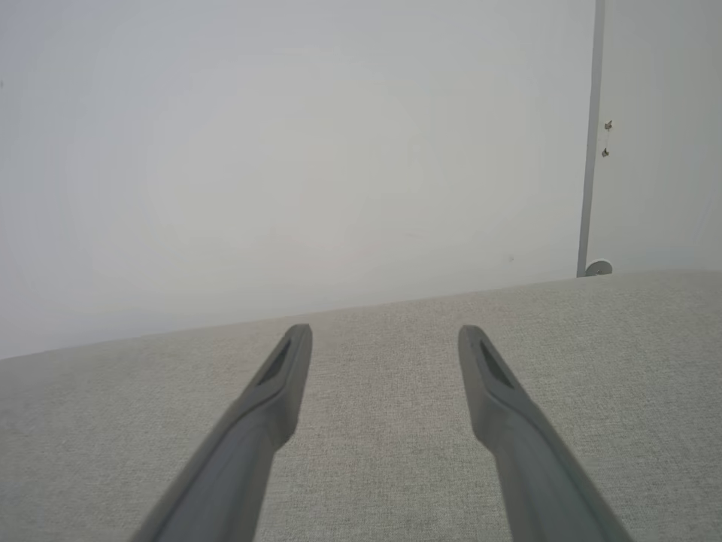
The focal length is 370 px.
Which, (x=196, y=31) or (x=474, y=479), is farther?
(x=196, y=31)

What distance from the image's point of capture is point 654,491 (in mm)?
187

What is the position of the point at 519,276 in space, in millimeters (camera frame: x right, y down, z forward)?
(241, 9, 553)

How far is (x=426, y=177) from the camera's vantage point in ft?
1.64

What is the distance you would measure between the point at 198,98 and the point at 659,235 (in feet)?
2.17

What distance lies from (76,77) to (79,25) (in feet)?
0.20

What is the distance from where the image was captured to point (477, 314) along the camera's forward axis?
1.183 ft

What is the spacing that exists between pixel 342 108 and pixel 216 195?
8.27 inches

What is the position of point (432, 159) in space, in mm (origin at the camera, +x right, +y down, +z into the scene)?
(94, -147, 488)

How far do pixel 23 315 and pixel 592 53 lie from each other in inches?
36.55

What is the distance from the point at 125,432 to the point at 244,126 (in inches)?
14.31

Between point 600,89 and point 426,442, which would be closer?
point 426,442

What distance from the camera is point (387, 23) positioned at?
1.366ft

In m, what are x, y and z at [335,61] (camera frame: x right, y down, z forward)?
(-0.030, -0.249, 0.439)

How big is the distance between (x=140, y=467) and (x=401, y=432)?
19.8 cm

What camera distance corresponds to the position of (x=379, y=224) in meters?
0.53

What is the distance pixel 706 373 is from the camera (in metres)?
0.24

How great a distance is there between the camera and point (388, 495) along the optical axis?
0.22 meters

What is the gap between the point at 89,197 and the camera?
1.750ft

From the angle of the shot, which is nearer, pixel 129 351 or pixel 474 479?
pixel 474 479

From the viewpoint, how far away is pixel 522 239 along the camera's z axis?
53.0 centimetres
